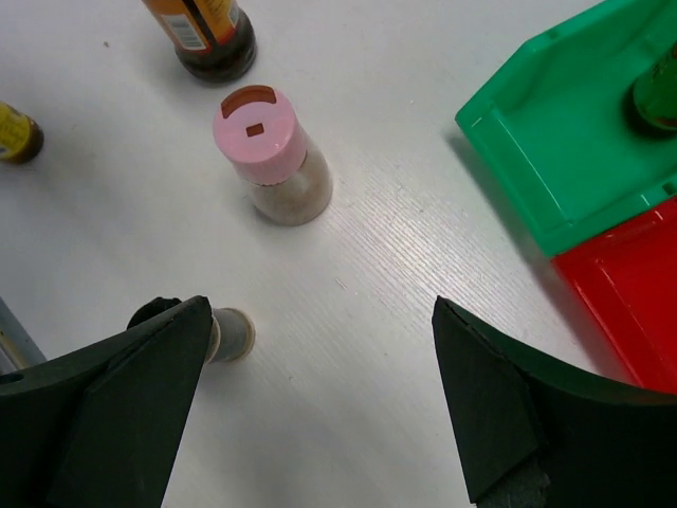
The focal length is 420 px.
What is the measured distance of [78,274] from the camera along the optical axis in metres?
0.334

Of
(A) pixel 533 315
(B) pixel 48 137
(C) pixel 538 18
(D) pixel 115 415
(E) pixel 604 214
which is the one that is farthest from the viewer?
(B) pixel 48 137

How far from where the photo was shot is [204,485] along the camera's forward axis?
29.8 cm

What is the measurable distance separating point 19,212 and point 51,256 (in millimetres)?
52

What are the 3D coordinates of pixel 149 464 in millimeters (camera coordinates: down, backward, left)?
(50, -102, 47)

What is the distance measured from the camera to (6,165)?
35.8 centimetres

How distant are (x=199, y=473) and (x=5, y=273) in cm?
23.1

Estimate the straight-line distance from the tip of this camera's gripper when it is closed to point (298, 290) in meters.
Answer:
0.168

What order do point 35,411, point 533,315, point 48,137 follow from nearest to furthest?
point 35,411, point 533,315, point 48,137

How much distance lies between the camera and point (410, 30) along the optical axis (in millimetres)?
342

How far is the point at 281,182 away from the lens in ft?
0.821

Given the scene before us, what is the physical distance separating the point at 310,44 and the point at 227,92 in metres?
0.081

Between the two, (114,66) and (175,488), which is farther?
(114,66)

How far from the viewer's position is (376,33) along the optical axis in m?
0.345

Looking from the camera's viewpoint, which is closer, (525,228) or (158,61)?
(525,228)

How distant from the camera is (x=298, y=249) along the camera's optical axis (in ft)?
1.052

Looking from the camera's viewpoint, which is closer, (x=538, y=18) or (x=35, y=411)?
(x=35, y=411)

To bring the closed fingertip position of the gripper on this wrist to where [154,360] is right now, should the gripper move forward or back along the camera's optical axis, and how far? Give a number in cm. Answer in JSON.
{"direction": "back", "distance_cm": 4.6}

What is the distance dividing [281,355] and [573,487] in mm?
258

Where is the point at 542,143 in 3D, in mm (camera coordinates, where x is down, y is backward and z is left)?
(-89, -313, -155)

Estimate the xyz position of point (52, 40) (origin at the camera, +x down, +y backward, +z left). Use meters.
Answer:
(-0.201, -0.375, 0.262)

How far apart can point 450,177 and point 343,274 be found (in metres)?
0.111

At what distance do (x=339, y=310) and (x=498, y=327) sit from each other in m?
0.116

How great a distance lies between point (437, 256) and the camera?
309 mm

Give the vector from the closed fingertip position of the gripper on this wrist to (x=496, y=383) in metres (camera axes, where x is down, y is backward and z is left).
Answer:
(0.010, 0.059, -0.041)

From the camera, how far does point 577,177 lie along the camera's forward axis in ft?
1.005

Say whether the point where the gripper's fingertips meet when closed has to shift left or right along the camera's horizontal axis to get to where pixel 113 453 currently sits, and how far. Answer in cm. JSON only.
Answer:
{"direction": "left", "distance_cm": 4.1}
